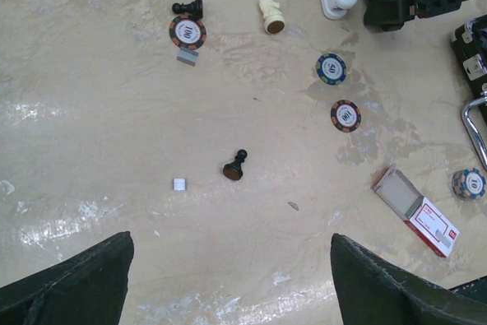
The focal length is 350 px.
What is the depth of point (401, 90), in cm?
45.3
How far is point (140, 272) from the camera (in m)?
0.33
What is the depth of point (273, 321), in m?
0.36
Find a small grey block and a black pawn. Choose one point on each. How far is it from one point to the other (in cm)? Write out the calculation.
Small grey block: at (187, 56), depth ≈ 37.4 cm
Black pawn: at (231, 169), depth ≈ 35.5 cm
Gap in the image plane ≈ 12.9 cm
Depth gap = 37.4 - 35.5 = 1.9 cm
Distance = √(gap in the image plane² + depth gap²) = √(12.9² + 1.9²) = 13.0 cm
